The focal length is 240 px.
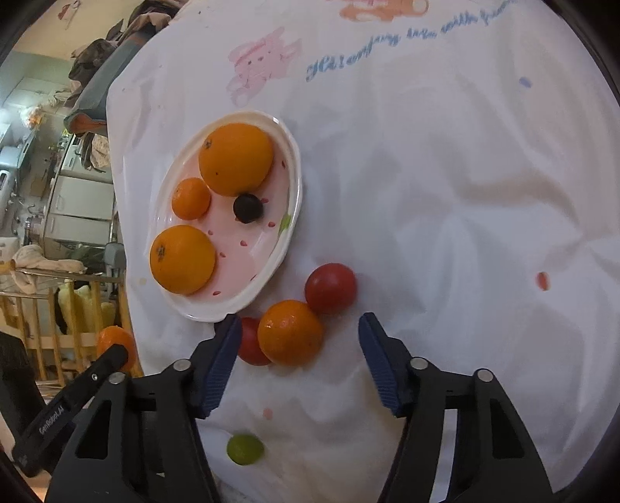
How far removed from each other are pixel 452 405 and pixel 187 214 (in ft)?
0.814

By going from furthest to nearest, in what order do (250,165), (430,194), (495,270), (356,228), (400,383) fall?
(250,165) > (356,228) > (430,194) > (495,270) > (400,383)

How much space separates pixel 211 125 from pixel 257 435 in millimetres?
300

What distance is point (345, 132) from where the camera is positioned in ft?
0.493

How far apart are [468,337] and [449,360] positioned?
0.016 meters

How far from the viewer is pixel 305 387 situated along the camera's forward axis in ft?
0.478

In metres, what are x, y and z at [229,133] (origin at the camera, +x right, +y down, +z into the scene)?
(-0.054, -0.095, 0.160)

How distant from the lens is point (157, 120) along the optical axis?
321mm

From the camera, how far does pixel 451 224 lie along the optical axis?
0.371ft

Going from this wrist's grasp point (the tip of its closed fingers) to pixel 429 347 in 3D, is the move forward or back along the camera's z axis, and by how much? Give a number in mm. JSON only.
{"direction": "back", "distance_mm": 23}

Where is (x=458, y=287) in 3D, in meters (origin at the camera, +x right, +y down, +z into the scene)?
(0.084, 0.016, 0.107)

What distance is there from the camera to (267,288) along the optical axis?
178 millimetres

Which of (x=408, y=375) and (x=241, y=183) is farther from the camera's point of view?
(x=241, y=183)

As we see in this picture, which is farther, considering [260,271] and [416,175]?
[260,271]

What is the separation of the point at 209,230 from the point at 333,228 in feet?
0.447

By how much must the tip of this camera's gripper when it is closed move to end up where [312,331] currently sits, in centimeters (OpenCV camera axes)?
(0.6, 0.7, 0.5)

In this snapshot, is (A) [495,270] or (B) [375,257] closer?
(A) [495,270]

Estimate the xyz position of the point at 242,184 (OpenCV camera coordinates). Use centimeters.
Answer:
(-4.5, -5.6, 17.6)

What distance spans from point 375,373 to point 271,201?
0.150 metres

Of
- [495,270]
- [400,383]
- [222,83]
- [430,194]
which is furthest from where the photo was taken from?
[222,83]

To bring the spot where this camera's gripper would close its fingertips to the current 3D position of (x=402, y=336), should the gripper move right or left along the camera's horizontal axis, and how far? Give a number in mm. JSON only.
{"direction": "right", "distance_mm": 56}

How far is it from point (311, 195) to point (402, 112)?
88mm

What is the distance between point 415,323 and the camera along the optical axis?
0.382 feet

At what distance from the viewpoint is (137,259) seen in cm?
26.4

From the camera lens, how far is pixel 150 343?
0.247 meters

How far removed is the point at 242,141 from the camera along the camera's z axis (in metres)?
0.160

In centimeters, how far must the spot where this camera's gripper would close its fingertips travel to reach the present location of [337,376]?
4.5
